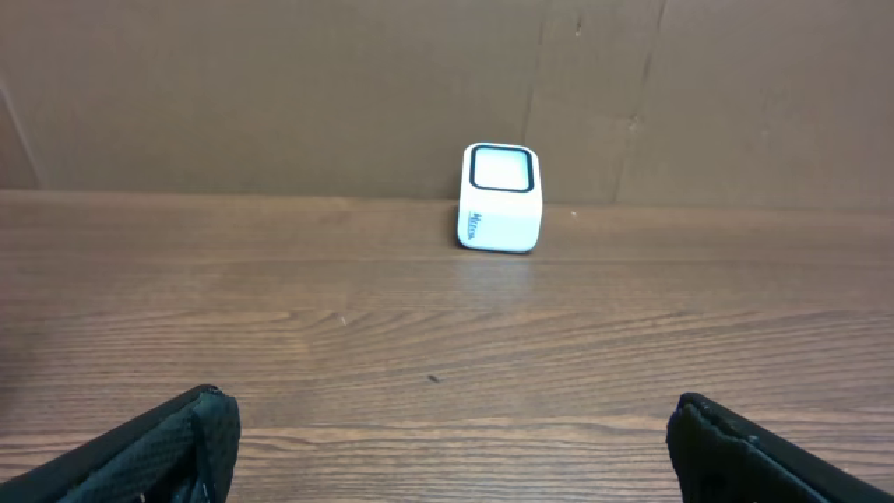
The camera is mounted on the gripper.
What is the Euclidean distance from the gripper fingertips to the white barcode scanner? 16.3 inches
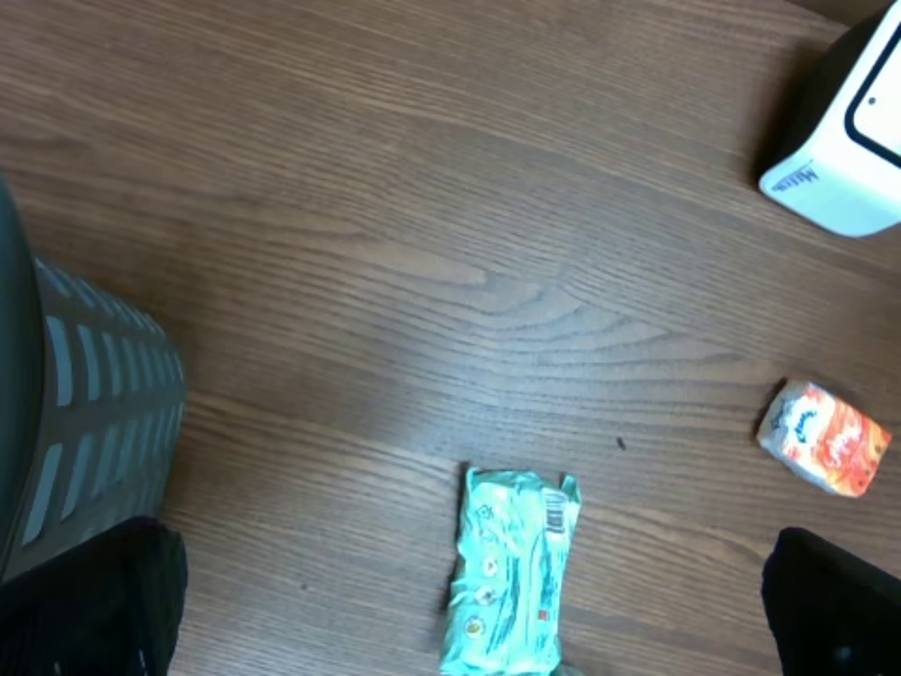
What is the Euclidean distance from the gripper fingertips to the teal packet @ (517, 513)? 11.3 inches
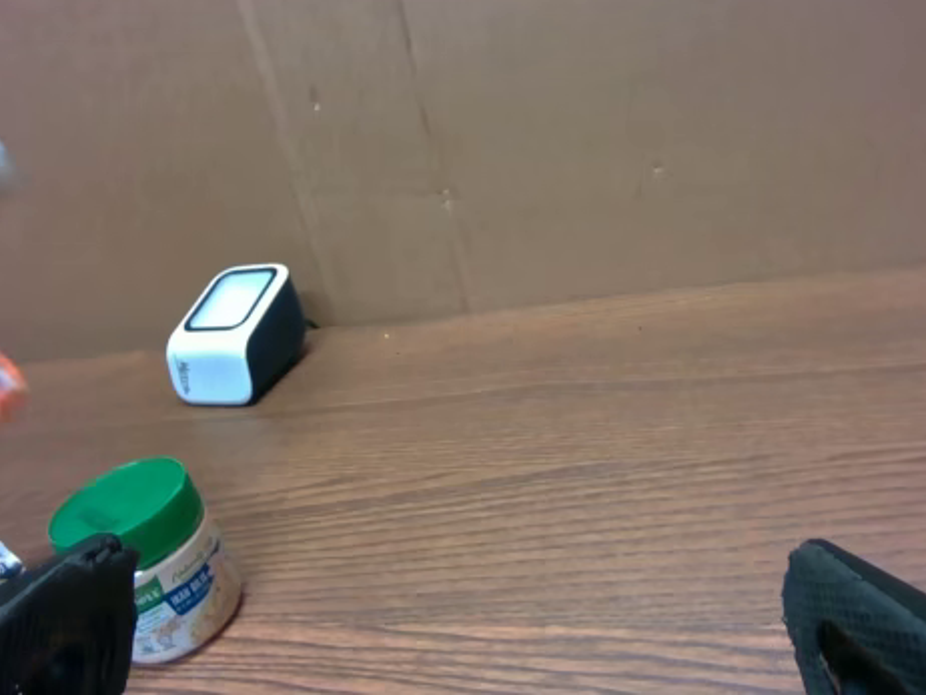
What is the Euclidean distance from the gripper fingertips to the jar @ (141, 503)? 10.9 inches
